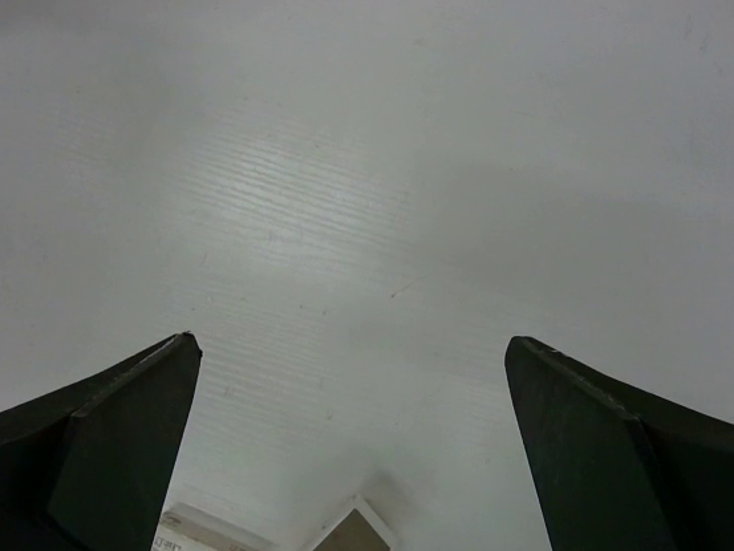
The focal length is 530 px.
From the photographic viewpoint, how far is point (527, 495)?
25.3 centimetres

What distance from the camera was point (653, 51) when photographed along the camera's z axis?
28.1 cm

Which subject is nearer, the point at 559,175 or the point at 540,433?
the point at 540,433

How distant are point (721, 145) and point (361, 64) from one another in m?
0.192

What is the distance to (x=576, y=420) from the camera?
103 millimetres

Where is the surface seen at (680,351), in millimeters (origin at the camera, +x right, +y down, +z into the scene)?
(153, 37, 260)

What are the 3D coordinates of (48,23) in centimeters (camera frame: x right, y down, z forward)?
(-18.7, -14.8, 29.7)

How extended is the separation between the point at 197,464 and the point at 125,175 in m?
0.159

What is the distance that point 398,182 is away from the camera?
0.276 m

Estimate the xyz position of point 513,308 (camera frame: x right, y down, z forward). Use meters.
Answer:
(0.073, 0.017, 0.265)

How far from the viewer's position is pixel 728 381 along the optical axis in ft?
0.844

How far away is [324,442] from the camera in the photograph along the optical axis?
0.259 m

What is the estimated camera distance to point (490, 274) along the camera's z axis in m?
0.268

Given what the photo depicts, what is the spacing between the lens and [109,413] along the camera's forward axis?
96 millimetres

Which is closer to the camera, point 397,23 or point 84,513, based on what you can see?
point 84,513

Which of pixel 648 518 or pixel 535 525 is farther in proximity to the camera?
pixel 535 525

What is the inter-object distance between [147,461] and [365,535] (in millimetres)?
141

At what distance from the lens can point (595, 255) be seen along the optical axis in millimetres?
267

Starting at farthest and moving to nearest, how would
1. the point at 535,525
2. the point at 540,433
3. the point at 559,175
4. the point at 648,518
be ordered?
the point at 559,175, the point at 535,525, the point at 540,433, the point at 648,518

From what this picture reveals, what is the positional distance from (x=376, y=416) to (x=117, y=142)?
8.06 inches

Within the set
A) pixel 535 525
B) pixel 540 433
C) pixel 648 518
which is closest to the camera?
pixel 648 518

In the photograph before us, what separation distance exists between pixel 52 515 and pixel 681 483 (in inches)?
3.58

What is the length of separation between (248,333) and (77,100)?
168mm
